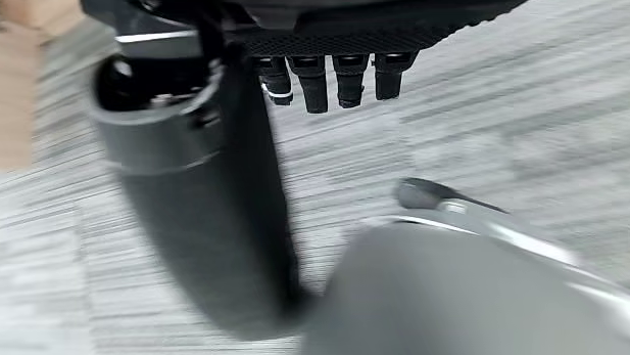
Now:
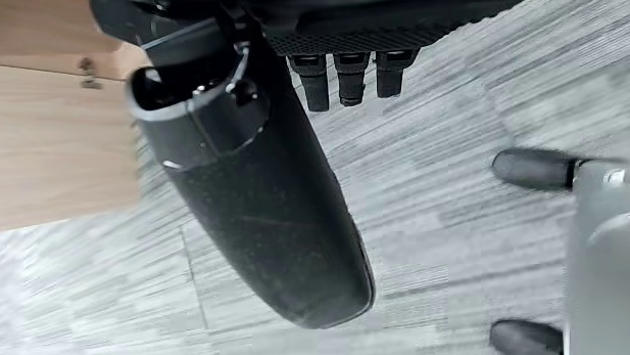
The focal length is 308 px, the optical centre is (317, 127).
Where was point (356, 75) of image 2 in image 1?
on the gripper
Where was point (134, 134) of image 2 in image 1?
[38, 91]
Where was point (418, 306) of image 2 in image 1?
hidden
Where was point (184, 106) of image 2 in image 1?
moved
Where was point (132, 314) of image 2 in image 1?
[7, 287]
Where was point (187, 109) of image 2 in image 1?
moved
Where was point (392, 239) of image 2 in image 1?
hidden
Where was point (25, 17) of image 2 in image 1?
out of view
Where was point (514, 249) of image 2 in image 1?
hidden
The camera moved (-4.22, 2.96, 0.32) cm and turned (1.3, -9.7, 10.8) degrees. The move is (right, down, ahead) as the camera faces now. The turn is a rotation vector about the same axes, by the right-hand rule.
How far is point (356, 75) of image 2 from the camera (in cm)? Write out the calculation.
Match in image 1: it moves with the camera, so can't triangulate
Depth ≈ 14.0 cm
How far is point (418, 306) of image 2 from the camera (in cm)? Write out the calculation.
Match in image 1: hidden, so can't triangulate
Depth ≈ 58.5 cm
